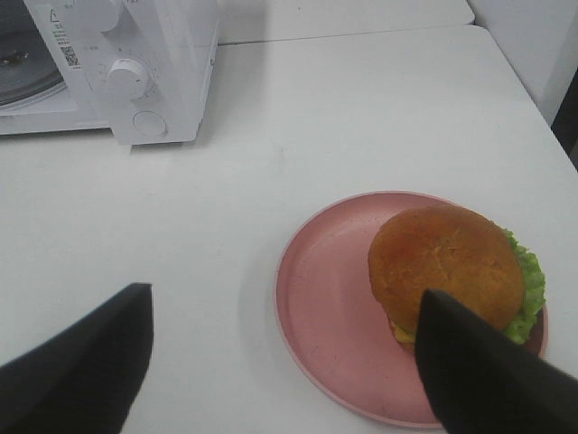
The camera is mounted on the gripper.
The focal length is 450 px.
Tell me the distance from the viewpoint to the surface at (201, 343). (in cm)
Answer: 36.7 cm.
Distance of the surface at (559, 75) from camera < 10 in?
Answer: Nope
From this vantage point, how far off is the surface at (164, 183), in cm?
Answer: Looks like 49.9 cm.
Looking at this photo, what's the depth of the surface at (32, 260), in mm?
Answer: I'd estimate 449 mm.
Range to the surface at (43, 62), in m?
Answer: 0.566 m or so.
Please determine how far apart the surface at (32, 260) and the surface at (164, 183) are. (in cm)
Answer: Around 14.7 cm.
